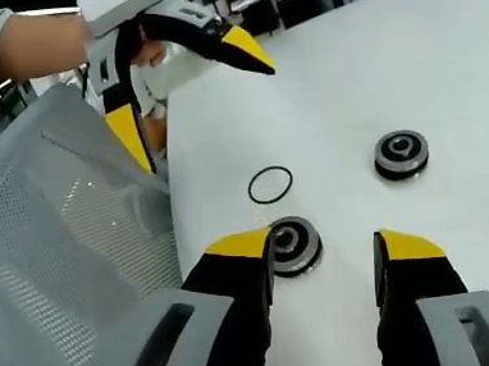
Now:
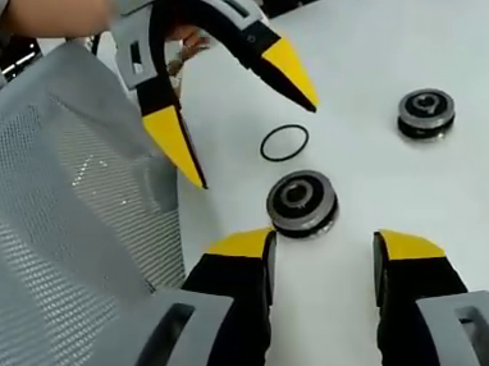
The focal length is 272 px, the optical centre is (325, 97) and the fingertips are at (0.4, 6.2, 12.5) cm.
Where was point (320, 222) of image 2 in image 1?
[308, 263]
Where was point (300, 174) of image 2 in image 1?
[286, 221]
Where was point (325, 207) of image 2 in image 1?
[311, 251]
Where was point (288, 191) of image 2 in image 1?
[276, 237]
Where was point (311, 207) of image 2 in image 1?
[298, 251]
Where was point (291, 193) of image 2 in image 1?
[279, 239]
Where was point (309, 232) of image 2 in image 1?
[298, 272]
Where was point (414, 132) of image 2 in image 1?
[391, 174]
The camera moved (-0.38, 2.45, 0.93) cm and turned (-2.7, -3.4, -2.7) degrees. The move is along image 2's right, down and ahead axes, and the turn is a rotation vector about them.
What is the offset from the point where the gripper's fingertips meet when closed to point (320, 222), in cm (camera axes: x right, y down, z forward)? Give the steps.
Match in image 1: (308, 263)
Lens distortion: too large to triangulate
Depth ≈ 13.5 cm
Right of the camera ≈ -0.2 cm
Down from the camera ≈ 6.7 cm
From the fingertips = (right, down, depth) − fingertips = (-0.2, 6.7, 13.5) − (0.4, 6.2, 12.5) = (-0.6, 0.5, 1.0) cm
Between the fingers? maybe
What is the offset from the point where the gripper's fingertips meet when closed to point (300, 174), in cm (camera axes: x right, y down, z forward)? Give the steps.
Match in image 1: (286, 221)
Lens distortion: too large to triangulate
Depth ≈ 16.1 cm
Right of the camera = (x − centre x) × depth ÷ focal length = (300 − 325) × 16.1 ÷ 272 = -1.5 cm
Down from the camera = (y − centre y) × depth ÷ focal length = (174 − 97) × 16.1 ÷ 272 = 4.6 cm
From the fingertips = (right, down, depth) − fingertips = (-1.5, 4.6, 16.1) − (0.4, 6.2, 12.5) = (-1.9, -1.6, 3.6) cm
Between the fingers? no
